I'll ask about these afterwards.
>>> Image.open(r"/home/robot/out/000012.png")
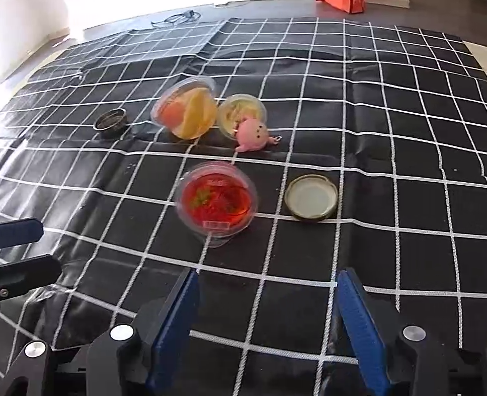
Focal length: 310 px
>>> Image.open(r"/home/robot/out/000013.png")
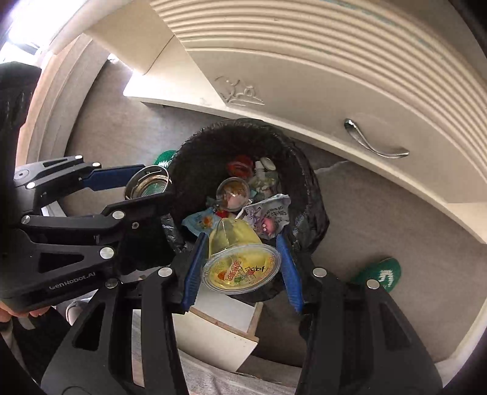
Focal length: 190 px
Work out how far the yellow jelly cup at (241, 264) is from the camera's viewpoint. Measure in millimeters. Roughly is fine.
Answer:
99 mm
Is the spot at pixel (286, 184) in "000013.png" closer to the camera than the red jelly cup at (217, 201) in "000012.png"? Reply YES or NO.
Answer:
NO
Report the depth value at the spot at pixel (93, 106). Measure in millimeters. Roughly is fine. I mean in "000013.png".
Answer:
630 mm
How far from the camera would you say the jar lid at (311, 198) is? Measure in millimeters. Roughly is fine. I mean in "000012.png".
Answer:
236 mm
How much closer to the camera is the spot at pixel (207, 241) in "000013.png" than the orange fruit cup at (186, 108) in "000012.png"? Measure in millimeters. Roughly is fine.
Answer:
169 mm
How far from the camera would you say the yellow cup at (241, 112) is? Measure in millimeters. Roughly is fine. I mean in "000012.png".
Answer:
284 mm
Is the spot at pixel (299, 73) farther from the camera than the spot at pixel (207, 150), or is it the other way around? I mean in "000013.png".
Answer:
The spot at pixel (207, 150)
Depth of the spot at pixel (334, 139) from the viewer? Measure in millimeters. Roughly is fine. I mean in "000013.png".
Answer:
291 mm
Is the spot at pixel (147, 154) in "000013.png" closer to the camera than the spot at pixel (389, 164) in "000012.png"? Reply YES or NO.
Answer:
NO
